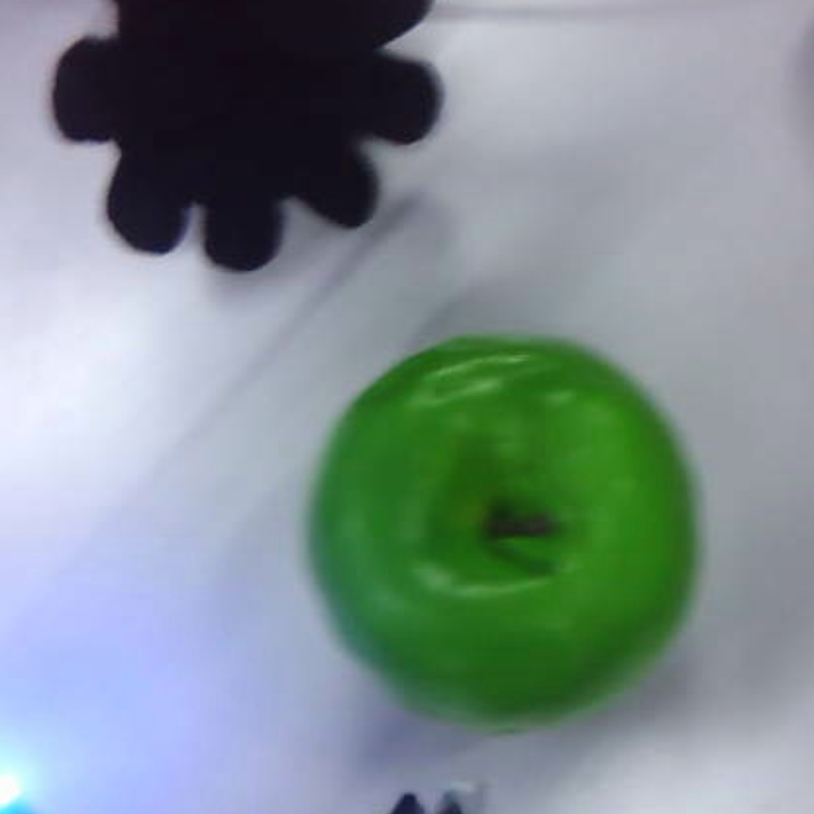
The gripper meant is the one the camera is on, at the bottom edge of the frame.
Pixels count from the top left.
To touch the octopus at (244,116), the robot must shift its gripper 5.8 centimetres to the left, 3.9 centimetres up and 16.1 centimetres forward.
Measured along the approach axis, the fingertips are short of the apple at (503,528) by 7.2 centimetres.
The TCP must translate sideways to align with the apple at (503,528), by 0.6 centimetres to the right.
